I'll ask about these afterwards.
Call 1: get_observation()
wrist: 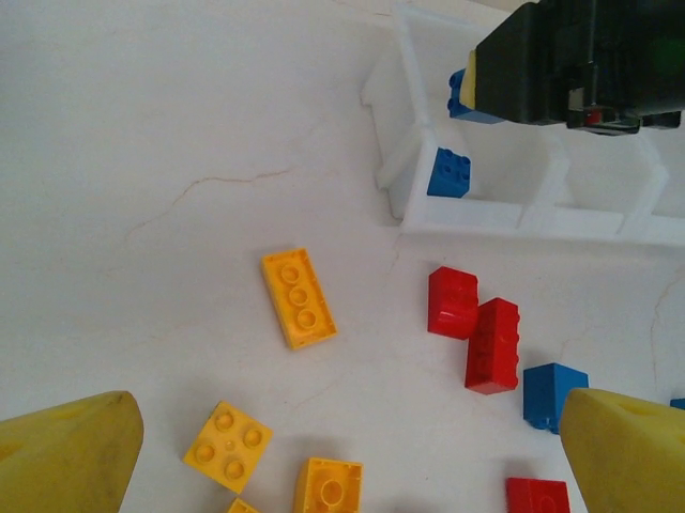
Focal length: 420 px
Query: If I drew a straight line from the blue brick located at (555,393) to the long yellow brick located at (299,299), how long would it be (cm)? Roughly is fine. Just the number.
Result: 19
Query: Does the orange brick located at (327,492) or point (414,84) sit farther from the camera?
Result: point (414,84)
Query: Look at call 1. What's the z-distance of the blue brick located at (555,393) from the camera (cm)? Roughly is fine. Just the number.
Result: 29
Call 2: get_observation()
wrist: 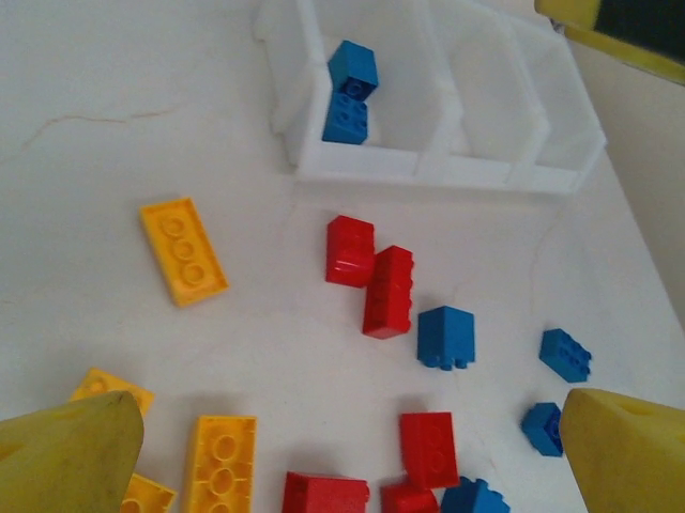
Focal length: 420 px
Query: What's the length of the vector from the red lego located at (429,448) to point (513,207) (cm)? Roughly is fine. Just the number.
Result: 29
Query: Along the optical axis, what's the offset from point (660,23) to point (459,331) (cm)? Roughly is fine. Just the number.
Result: 19
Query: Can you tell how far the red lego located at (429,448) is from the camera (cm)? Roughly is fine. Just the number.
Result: 28
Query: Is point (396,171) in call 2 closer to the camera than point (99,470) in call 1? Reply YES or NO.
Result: NO
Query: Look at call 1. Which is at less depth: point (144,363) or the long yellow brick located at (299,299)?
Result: point (144,363)
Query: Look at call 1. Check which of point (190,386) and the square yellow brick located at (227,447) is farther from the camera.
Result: point (190,386)
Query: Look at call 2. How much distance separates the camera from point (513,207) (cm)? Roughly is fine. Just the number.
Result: 46
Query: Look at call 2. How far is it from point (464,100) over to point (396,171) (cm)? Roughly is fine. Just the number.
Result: 18
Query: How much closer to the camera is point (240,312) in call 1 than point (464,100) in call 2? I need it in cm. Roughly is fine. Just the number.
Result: 19
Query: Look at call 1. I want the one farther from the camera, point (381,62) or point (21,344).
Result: point (381,62)
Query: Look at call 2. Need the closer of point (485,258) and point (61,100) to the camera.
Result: point (61,100)
